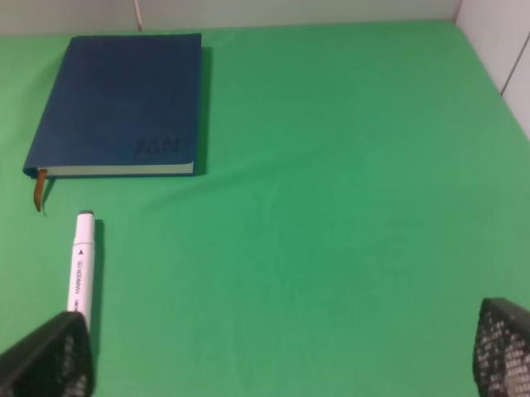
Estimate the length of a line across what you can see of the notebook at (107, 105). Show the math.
True size ≈ 15.6 cm
Edges: (45, 107), (198, 104)
Apparent size = √((198 − 45)² + (107 − 104)²) = 153 px
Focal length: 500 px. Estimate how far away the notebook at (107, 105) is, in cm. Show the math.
Depth = focal length × true size ÷ apparent size = 500 × 15.6 ÷ 153 = 51.0 cm
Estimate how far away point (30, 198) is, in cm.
46.4
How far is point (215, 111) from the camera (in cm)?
54.8
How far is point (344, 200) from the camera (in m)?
0.469
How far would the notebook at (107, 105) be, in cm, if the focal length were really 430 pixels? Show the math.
Depth = focal length × true size ÷ apparent size = 430 × 15.6 ÷ 153 = 43.8 cm
